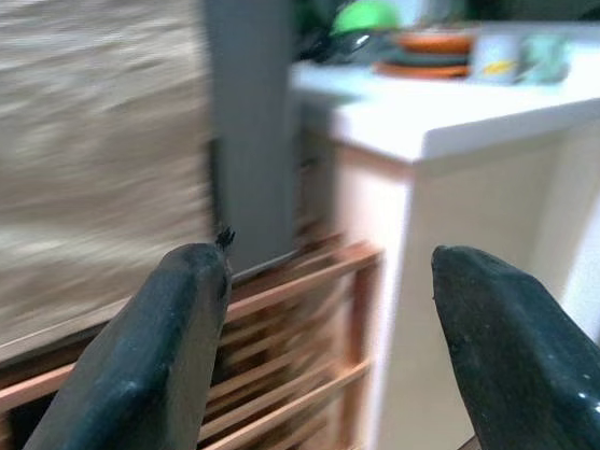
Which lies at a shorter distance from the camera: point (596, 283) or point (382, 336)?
It's point (382, 336).
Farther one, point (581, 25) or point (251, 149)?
Farther: point (581, 25)
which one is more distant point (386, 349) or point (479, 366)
Point (386, 349).
